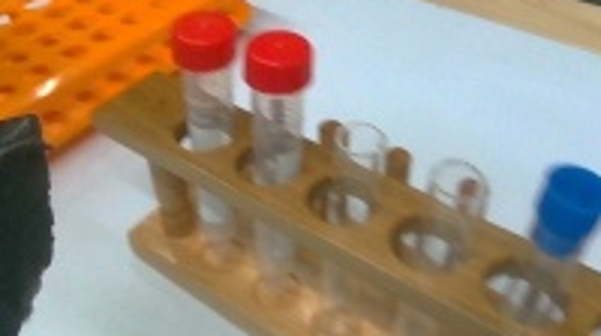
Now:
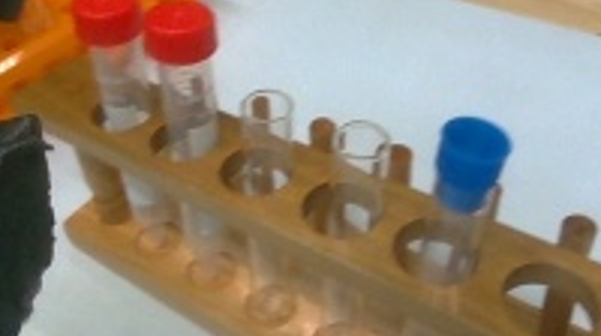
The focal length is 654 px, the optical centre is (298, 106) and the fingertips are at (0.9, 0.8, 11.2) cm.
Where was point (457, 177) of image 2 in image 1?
[556, 224]
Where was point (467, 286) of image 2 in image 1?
[556, 328]
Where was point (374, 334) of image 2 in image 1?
out of view
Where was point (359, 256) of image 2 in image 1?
[445, 290]
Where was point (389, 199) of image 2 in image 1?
[477, 236]
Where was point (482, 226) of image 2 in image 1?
[573, 271]
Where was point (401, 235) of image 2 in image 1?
[488, 273]
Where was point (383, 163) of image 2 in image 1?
[473, 201]
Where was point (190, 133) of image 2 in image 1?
[278, 159]
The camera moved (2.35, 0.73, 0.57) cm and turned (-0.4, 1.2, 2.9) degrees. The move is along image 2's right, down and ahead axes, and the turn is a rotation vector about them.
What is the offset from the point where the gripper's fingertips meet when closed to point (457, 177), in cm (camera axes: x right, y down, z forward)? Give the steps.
In image 1: (556, 224)
Lens distortion: small
Corrected for the turn = (556, 224) rotated by (0.4, -1.2, -2.9) degrees = (545, 206)
Disparity in x = 545 − 457 = 88 px
Pixels from centre = 545 − 298 = 247 px
Depth = (focal length × move right − pixels from centre × move ahead) ÷ disparity = (654 × 2.35 − 247 × 0.57) ÷ 88 = (1536.9 − 140.79) ÷ 88 = 1396.11 ÷ 88 = 15.9 cm
Right of the camera = (x − centre x) × depth ÷ focal length = (457 − 298) × 15.9 ÷ 654 = 3.9 cm
Down from the camera = (y − centre y) × depth ÷ focal length = (177 − 106) × 15.9 ÷ 654 = 1.7 cm
From the fingertips = (right, down, depth) − fingertips = (3.9, 1.7, 15.9) − (0.9, 0.8, 11.2) = (3.0, 0.9, 4.7) cm
Between the fingers? no
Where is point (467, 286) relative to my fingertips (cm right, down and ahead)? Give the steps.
In image 1: (556, 328)
Lens distortion: small
Corrected for the turn = (556, 328) rotated by (0.4, -1.2, -2.9) degrees = (550, 308)
Disparity in x = 550 − 467 = 83 px
Pixels from centre = 550 − 298 = 252 px
Depth = (focal length × move right − pixels from centre × move ahead) ÷ disparity = (654 × 2.35 − 252 × 0.57) ÷ 83 = (1536.9 − 143.64) ÷ 83 = 1393.26 ÷ 83 = 16.8 cm
Right of the camera = (x − centre x) × depth ÷ focal length = (467 − 298) × 16.8 ÷ 654 = 4.3 cm
Down from the camera = (y − centre y) × depth ÷ focal length = (286 − 106) × 16.8 ÷ 654 = 4.6 cm
From the fingertips = (right, down, depth) − fingertips = (4.3, 4.6, 16.8) − (0.9, 0.8, 11.2) = (3.4, 3.8, 5.6) cm
Between the fingers? no
